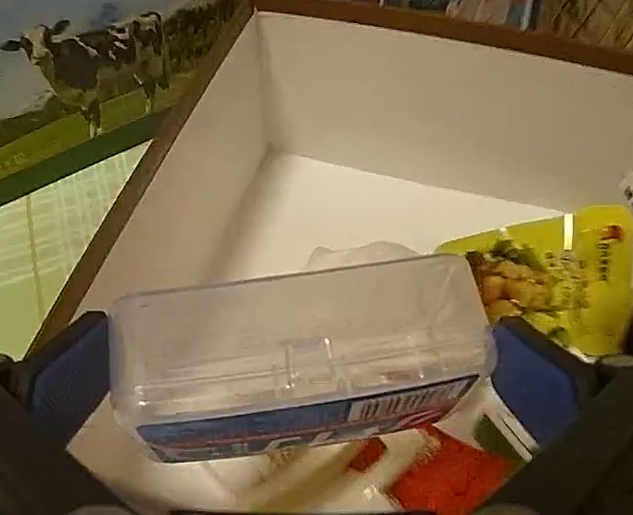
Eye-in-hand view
[INFO] more remote of the spot at <230, 220> and the spot at <420, 17>: spot at <230, 220>
[INFO] closer: the spot at <611, 249> or the spot at <436, 203>: spot at <611, 249>
[INFO] the spot at <527, 255> z-depth (centimetres): 35.1
[INFO] the spot at <118, 205> depth value (centimetres): 25.8
[INFO] the spot at <230, 220>–the spot at <420, 157> distance (centimetres): 11.3
[INFO] distance the spot at <611, 249> to the spot at <436, 203> (centimetres): 10.5
